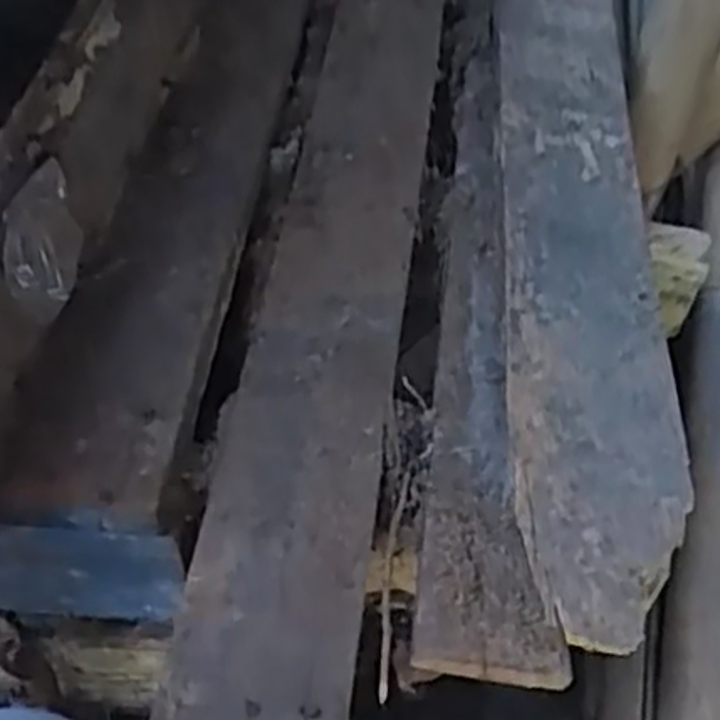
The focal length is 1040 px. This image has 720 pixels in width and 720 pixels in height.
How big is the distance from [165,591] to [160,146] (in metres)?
0.26

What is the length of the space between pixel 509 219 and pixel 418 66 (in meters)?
0.17

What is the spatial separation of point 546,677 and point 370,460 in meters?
0.13

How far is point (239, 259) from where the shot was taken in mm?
603

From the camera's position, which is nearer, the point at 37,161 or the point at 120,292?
the point at 37,161

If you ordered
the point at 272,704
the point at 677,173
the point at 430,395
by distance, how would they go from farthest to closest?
the point at 677,173
the point at 430,395
the point at 272,704

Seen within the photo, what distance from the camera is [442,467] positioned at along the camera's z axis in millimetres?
500

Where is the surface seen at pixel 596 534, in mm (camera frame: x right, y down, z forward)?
(105, 78, 459)

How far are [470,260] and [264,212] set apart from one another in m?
0.13

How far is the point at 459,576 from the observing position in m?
0.46

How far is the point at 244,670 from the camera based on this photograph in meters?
0.42

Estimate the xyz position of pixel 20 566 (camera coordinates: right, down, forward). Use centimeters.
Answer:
(-17.0, 10.3, 51.2)

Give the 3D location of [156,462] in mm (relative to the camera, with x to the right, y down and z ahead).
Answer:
(-94, 48, 479)

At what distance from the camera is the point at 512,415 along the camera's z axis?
514 millimetres

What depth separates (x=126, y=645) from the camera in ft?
1.89

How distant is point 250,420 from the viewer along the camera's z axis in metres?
0.52

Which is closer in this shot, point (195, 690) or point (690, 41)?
point (195, 690)

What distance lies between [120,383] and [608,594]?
25.6 centimetres

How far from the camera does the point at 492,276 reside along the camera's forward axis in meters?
0.60

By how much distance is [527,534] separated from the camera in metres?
0.46

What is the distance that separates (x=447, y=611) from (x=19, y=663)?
0.28 metres

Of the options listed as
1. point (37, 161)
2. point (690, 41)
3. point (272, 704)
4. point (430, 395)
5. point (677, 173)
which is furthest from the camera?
point (677, 173)

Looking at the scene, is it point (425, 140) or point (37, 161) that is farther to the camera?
point (425, 140)
